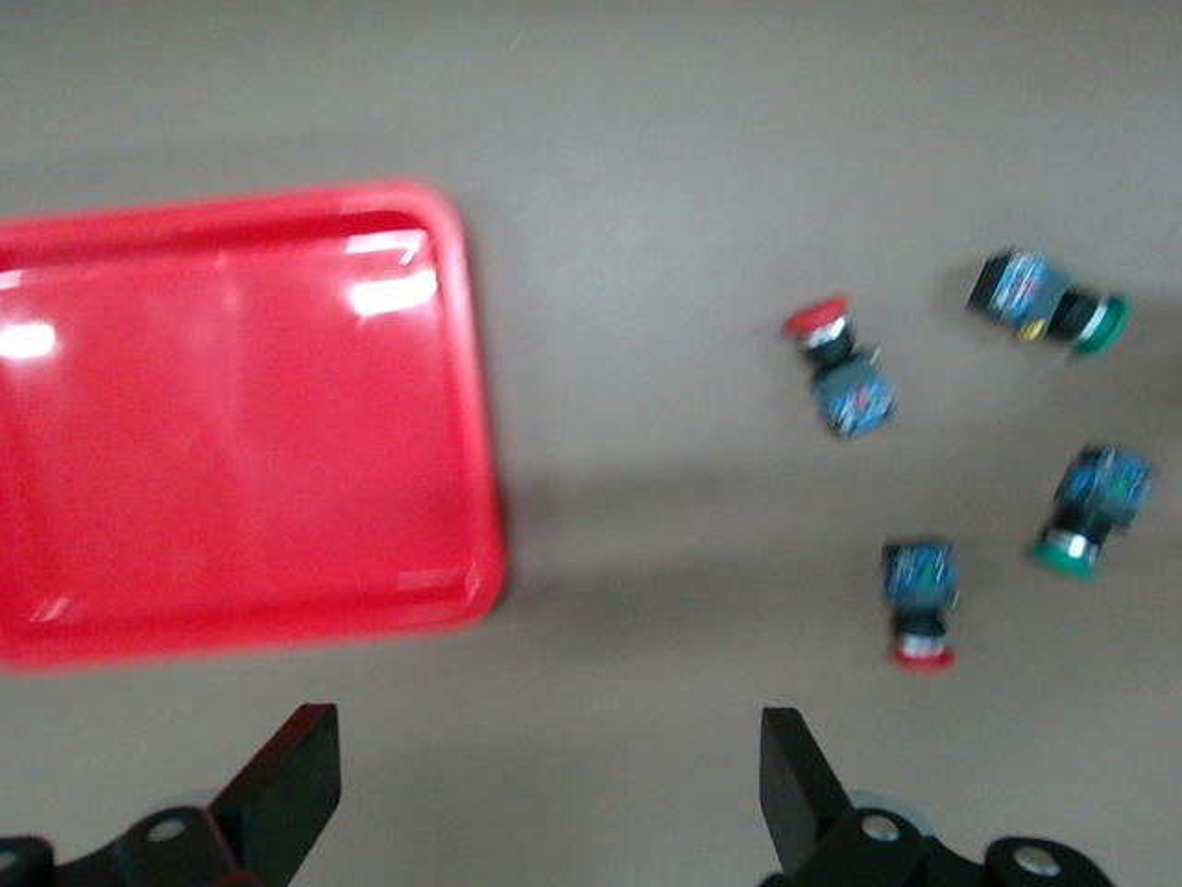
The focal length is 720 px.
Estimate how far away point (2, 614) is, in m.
0.442
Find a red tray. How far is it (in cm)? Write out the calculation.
Pixel: (244, 433)
Opposite edges: (215, 201), (255, 643)
Span in pixels = √((255 - 215)² + (643 - 201)²) = 444 px
Real span ≈ 26.1 cm
Distance = focal length × real span / span in pixels = 720 × 26.1 / 444 = 42.3 cm
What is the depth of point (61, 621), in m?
0.456
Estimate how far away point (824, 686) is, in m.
0.472
